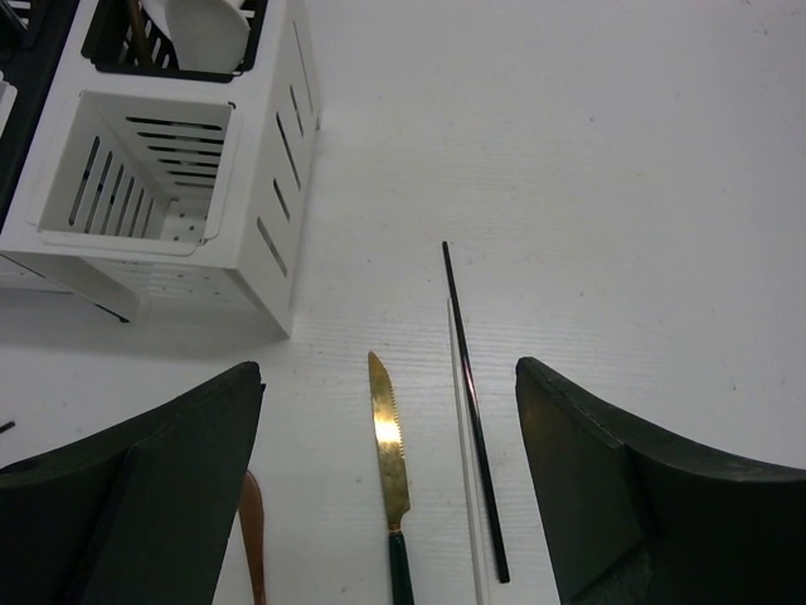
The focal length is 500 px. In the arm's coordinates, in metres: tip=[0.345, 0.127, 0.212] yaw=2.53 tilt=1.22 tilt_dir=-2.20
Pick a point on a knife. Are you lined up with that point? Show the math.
Knife: pixel (384, 410)
Spot straight below the gripper: (385, 433)
Offset right in the image ≈ -0.001 m
Offset up in the image ≈ 0.015 m
Image right, in the arm's axes = (cos(yaw), sin(yaw)) = (cos(2.53), sin(2.53)) = (-0.819, 0.574)
Image up, in the arm's axes = (-sin(yaw), cos(yaw)) = (-0.574, -0.819)
Move = offset right × image right + offset up × image up = -0.001 × (-0.819, 0.574) + 0.015 × (-0.574, -0.819) = (-0.008, -0.013) m
Goal = tip + move = (0.345, 0.127) + (-0.008, -0.013) = (0.337, 0.114) m
Distance to move = √((-0.008)² + (-0.013)²) = 0.015 m
Lined up (within 0.02 m)? 0.015 < 0.02, so yes
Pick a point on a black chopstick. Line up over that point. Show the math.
Black chopstick: pixel (501, 567)
Spot straight below the gripper: (385, 433)
Offset right in the image ≈ 0.071 m
Offset up in the image ≈ -0.081 m
Image right, in the arm's axes = (cos(yaw), sin(yaw)) = (cos(2.53), sin(2.53)) = (-0.819, 0.574)
Image up, in the arm's axes = (-sin(yaw), cos(yaw)) = (-0.574, -0.819)
Move = offset right × image right + offset up × image up = 0.071 × (-0.819, 0.574) + (-0.081) × (-0.574, -0.819) = (-0.012, 0.107) m
Goal = tip + move = (0.345, 0.127) + (-0.012, 0.107) = (0.333, 0.234) m
Distance to move = √((-0.012)² + 0.107²) = 0.108 m
Lined up already (within 0.02 m)? 0.108 ≥ 0.02, so no
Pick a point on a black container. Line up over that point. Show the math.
Black container: pixel (107, 43)
Spot straight below the gripper: (385, 433)
Offset right in the image ≈ -0.145 m
Offset up in the image ≈ 0.183 m
Image right, in the arm's axes = (cos(yaw), sin(yaw)) = (cos(2.53), sin(2.53)) = (-0.819, 0.574)
Image up, in the arm's axes = (-sin(yaw), cos(yaw)) = (-0.574, -0.819)
Move = offset right × image right + offset up × image up = -0.145 × (-0.819, 0.574) + 0.183 × (-0.574, -0.819) = (0.014, -0.233) m
Goal = tip + move = (0.345, 0.127) + (0.014, -0.233) = (0.359, -0.106) m
Distance to move = √(0.014² + (-0.233)²) = 0.233 m
Lined up already (within 0.02 m)? 0.233 ≥ 0.02, so no
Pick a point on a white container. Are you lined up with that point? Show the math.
White container: pixel (158, 202)
Spot straight below the gripper: (385, 433)
Offset right in the image ≈ -0.148 m
Offset up in the image ≈ 0.142 m
Image right, in the arm's axes = (cos(yaw), sin(yaw)) = (cos(2.53), sin(2.53)) = (-0.819, 0.574)
Image up, in the arm's axes = (-sin(yaw), cos(yaw)) = (-0.574, -0.819)
Move = offset right × image right + offset up × image up = -0.148 × (-0.819, 0.574) + 0.142 × (-0.574, -0.819) = (0.040, -0.201) m
Goal = tip + move = (0.345, 0.127) + (0.040, -0.201) = (0.385, -0.074) m
Distance to move = √(0.040² + (-0.201)²) = 0.205 m
Lined up (within 0.02 m)? 0.205 ≥ 0.02, so no
